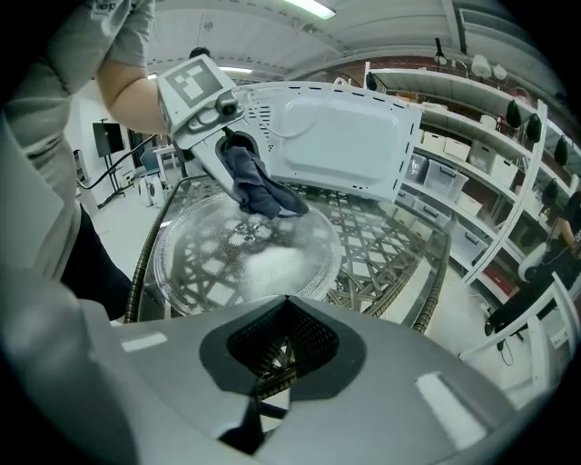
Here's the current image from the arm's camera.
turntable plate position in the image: <244, 254>
